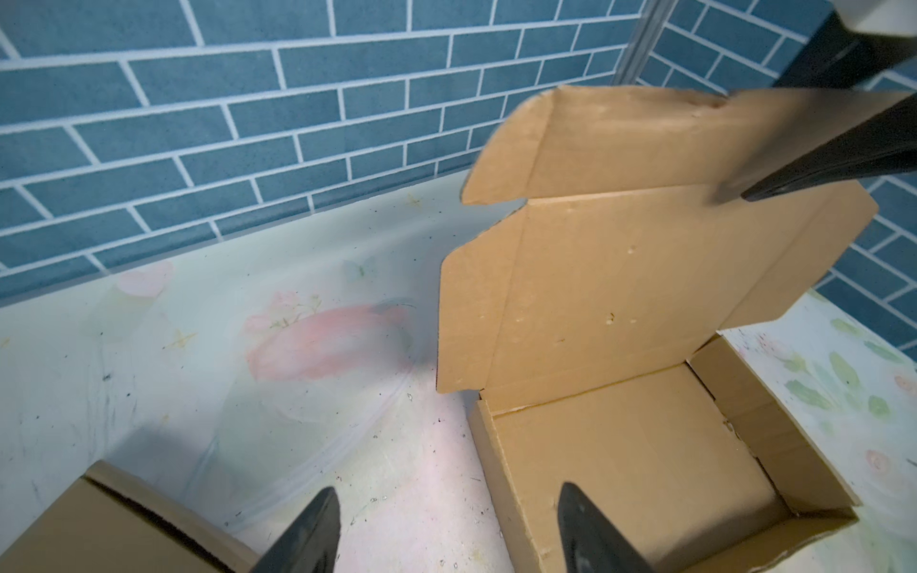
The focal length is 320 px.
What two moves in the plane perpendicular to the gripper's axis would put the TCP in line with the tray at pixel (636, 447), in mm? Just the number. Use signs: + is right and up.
(194, -169)
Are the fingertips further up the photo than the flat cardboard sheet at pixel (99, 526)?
yes
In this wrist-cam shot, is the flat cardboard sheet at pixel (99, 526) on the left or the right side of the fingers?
left
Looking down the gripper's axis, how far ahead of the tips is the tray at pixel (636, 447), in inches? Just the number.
6.6
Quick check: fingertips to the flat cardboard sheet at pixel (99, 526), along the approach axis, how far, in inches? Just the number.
2.5
